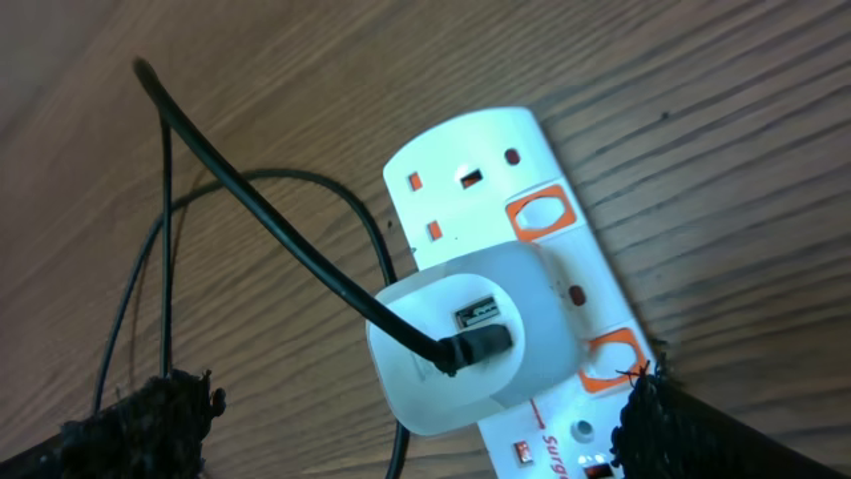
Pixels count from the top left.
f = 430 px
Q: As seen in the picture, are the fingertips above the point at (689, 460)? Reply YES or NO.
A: YES
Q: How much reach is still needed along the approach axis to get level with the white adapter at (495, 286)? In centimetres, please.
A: 4 centimetres
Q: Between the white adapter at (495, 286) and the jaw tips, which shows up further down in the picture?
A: the jaw tips
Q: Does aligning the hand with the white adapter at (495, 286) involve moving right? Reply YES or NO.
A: YES
